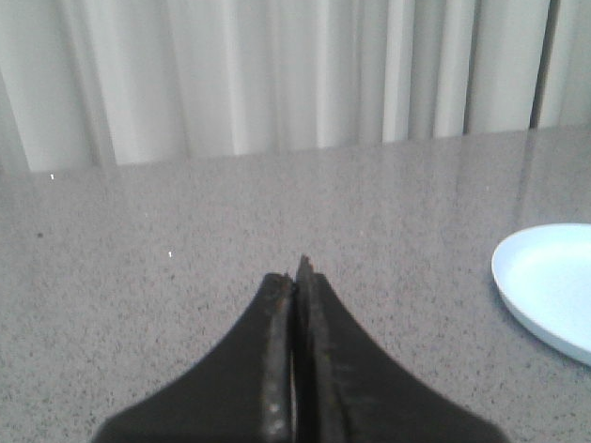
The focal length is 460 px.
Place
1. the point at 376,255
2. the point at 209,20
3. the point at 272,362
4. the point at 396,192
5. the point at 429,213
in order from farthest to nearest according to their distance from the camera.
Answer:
1. the point at 209,20
2. the point at 396,192
3. the point at 429,213
4. the point at 376,255
5. the point at 272,362

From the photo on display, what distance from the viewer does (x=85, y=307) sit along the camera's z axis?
399 millimetres

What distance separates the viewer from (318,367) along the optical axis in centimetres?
8.0

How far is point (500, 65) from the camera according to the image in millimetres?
717

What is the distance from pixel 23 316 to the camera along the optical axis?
0.39 m

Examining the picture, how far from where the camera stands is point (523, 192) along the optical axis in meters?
0.55

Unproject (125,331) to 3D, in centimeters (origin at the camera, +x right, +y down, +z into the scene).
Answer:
(-13.4, 8.6, 36.9)

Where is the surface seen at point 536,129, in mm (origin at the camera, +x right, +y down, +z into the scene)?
(395, -152, 756)

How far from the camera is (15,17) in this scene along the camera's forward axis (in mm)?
603

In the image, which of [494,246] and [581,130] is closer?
[494,246]

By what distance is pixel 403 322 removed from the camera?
0.36 m

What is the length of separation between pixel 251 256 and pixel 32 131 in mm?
433

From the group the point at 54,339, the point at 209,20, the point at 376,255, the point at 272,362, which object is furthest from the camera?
the point at 209,20

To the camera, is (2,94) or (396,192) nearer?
(396,192)

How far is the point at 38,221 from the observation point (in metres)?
0.55

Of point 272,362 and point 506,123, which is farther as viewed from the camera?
point 506,123

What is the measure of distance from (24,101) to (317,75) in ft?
1.37

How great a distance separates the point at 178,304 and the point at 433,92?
541mm

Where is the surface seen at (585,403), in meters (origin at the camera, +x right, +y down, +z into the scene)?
(0.178, 0.111, 0.289)

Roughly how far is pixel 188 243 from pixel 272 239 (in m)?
0.09

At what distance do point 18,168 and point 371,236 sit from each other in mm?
563

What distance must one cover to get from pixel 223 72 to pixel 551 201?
0.46m

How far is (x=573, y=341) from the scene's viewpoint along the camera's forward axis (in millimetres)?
309
